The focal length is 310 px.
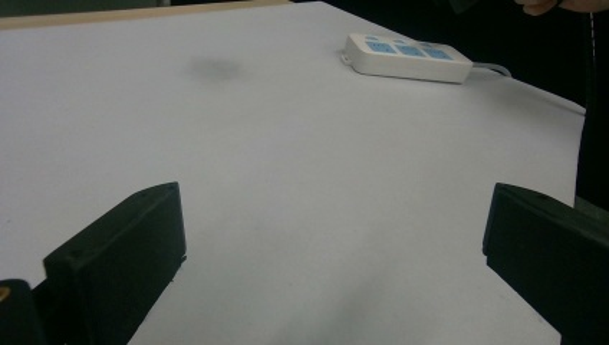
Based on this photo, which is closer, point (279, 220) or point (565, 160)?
point (279, 220)

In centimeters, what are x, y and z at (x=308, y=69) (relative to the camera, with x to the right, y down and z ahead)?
(0.6, -12.5, 38.1)

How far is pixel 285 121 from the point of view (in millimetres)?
281

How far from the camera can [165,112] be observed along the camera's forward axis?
10.15 inches

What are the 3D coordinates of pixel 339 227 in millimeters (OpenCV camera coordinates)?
(23, 35, 198)

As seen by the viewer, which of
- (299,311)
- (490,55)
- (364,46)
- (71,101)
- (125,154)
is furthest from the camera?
(490,55)

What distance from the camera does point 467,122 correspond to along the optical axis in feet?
1.143

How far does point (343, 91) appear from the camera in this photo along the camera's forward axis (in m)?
0.353

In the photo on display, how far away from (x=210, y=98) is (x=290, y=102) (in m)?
0.077

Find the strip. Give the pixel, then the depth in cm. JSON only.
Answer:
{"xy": [408, 59], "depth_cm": 39.2}

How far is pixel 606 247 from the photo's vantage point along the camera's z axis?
6.1cm

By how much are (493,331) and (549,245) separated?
0.402 feet

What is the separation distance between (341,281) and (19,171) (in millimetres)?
200

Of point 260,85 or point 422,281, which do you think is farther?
point 260,85

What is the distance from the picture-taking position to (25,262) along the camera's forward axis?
0.145 m

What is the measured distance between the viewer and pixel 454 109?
369 mm

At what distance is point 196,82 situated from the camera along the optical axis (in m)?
0.305

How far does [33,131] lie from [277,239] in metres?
0.187
